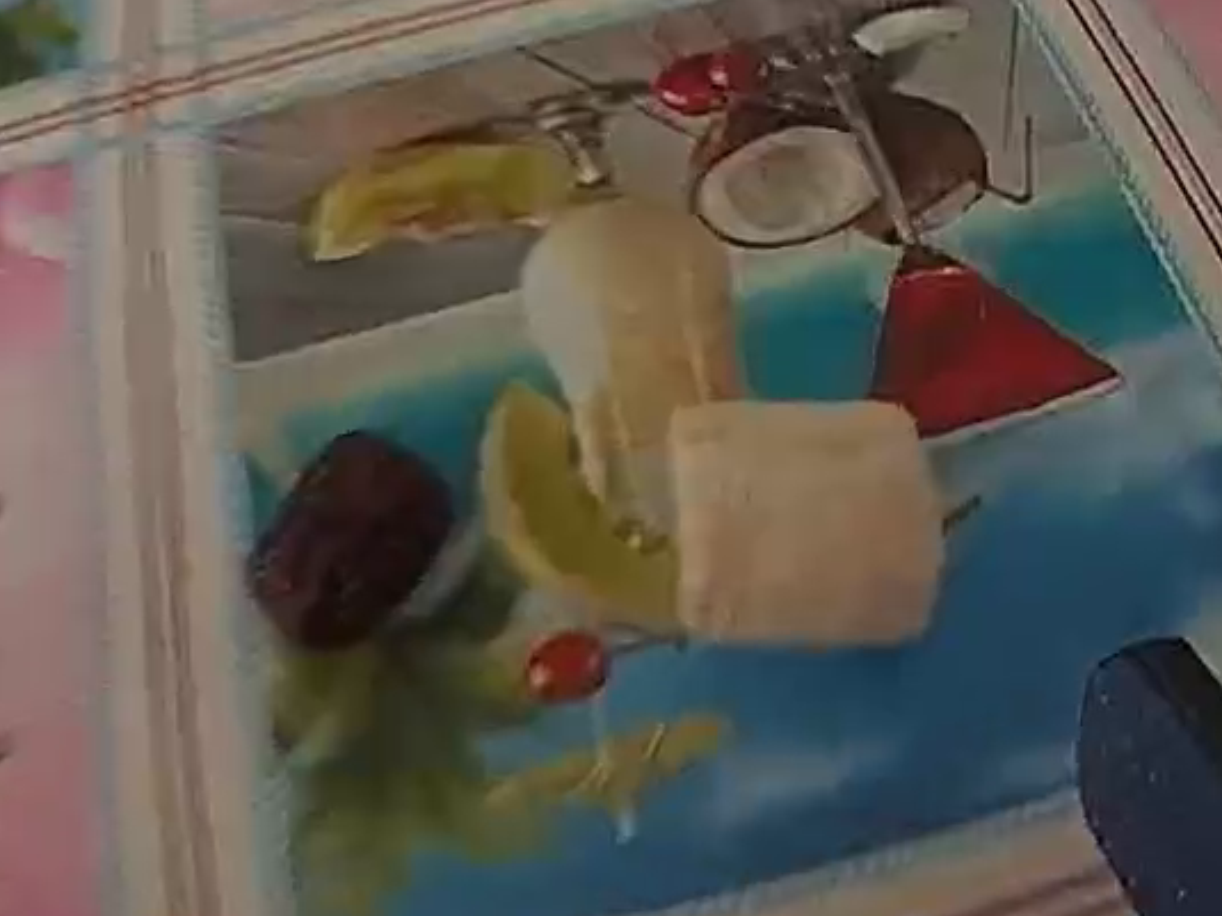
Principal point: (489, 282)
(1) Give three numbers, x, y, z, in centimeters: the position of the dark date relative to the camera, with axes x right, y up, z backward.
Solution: -1.4, -3.1, -14.9
